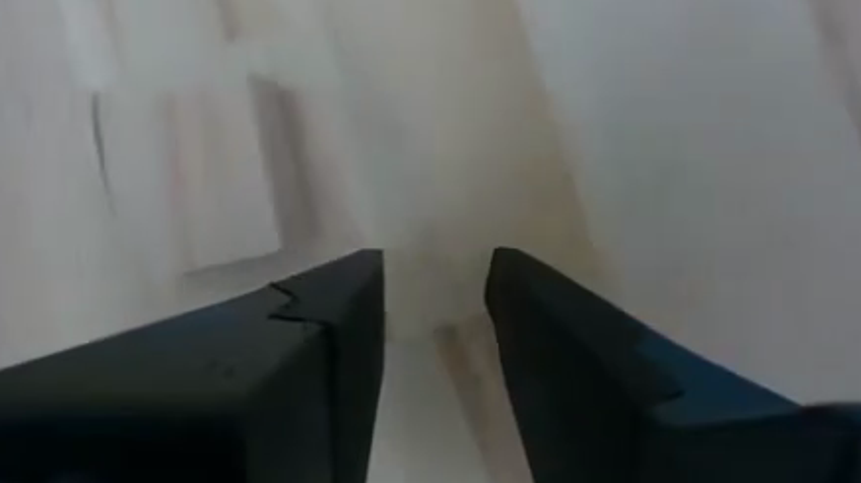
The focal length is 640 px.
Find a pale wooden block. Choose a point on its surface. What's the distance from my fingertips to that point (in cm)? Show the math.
Where the fingertips would meet: at (437, 280), depth ≈ 11.0 cm
Pale wooden block: at (221, 194), depth ≈ 12.3 cm
Ahead = object depth - fingertip depth = 12.3 - 11.0 = 1.3 cm
Right of the fingertips ≈ -4.0 cm
Down from the fingertips ≈ -1.4 cm
Distance = √(ahead² + right² + down²) = √(1.3² + (-4.0)² + (-1.4)²) = 4.4 cm
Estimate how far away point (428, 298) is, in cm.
11.3
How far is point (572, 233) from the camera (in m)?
0.11
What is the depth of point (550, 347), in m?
0.08
